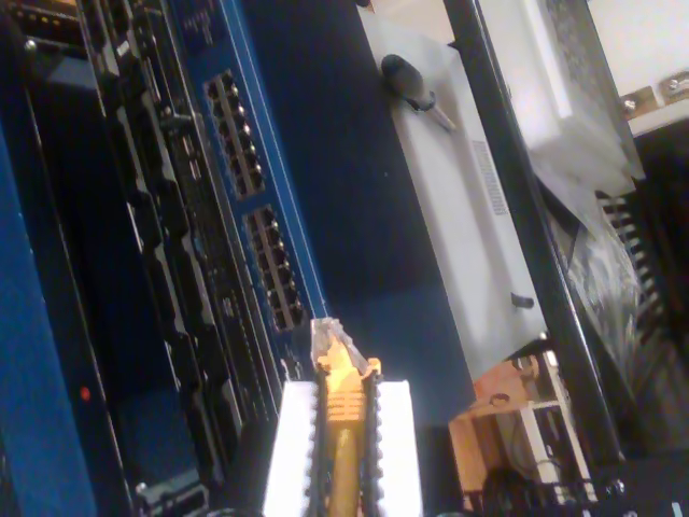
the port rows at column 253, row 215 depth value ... 457 millimeters.
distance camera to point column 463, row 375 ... 589 millimeters.
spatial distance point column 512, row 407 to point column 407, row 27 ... 2097 millimeters.
